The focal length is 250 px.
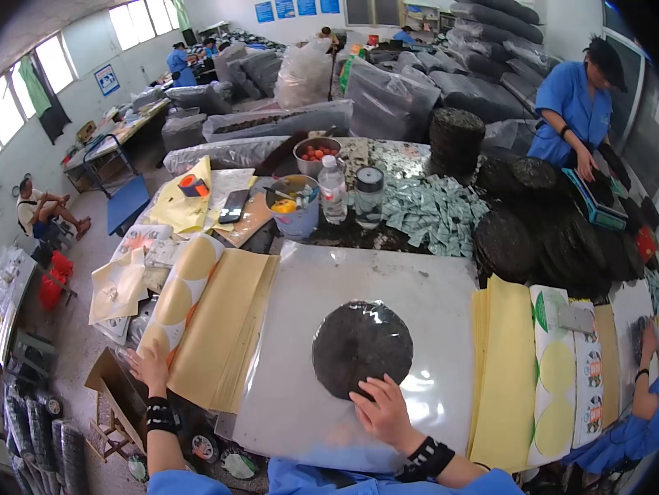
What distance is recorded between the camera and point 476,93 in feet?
4.18

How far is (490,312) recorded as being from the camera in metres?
0.50

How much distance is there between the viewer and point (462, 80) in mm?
1460

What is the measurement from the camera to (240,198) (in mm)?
822

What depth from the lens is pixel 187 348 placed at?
495 millimetres

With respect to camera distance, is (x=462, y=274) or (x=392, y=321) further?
(x=462, y=274)

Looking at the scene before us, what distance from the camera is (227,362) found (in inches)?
19.63

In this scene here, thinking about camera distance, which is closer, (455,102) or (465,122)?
(465,122)

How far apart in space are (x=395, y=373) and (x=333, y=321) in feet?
0.53

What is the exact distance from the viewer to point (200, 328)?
524 mm

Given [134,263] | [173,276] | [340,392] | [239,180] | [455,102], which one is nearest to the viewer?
[340,392]

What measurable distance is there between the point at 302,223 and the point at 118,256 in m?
0.72

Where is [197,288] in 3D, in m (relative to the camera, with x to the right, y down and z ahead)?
(-0.340, 0.103, 0.583)

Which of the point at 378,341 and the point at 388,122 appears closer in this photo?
the point at 378,341

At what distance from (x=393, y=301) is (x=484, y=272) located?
0.925ft

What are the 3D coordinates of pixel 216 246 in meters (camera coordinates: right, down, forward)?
(-0.312, -0.004, 0.649)

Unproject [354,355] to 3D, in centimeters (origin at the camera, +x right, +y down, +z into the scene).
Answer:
(4.7, 20.0, 44.2)

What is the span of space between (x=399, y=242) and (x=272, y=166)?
52.0 centimetres

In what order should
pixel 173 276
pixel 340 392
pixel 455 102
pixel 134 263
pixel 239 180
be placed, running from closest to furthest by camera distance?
pixel 340 392 < pixel 173 276 < pixel 134 263 < pixel 239 180 < pixel 455 102

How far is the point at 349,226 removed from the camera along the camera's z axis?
73.5 centimetres

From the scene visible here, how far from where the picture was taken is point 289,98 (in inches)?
82.69

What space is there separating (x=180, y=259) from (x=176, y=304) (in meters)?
0.13

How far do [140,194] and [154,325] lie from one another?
77.25 inches
